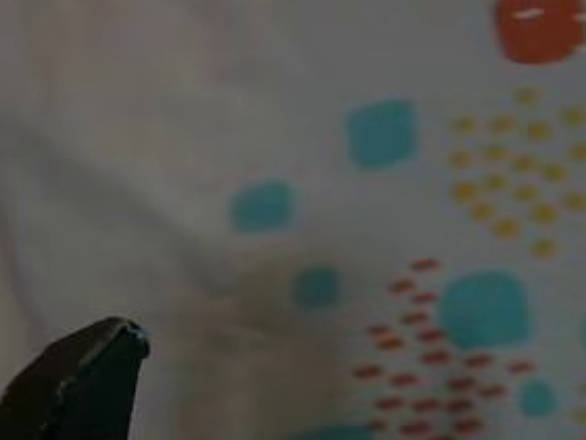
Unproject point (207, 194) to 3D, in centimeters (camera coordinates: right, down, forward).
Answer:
(-2.4, -0.7, 24.7)

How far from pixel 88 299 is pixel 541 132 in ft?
0.460

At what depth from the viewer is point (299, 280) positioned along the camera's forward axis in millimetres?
237

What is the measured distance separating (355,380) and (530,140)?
0.285 feet

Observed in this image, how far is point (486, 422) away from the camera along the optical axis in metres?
0.223

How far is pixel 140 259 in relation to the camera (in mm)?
245

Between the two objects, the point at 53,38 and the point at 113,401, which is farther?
the point at 53,38

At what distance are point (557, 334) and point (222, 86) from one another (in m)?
0.123

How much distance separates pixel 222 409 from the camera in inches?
9.07

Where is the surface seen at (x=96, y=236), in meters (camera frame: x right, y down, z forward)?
(-0.057, 0.005, 0.249)

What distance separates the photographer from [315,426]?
226mm

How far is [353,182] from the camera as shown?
0.805ft

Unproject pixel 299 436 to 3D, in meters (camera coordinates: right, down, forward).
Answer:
(0.002, 0.058, 0.225)

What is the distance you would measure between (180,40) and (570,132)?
0.404ft

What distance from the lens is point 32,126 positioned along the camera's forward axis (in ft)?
0.851

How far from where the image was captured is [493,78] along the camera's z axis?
0.255m

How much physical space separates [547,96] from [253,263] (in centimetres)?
10.1

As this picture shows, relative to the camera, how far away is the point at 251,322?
0.236 metres

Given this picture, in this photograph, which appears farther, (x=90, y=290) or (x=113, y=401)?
(x=90, y=290)

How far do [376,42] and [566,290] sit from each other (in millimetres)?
94
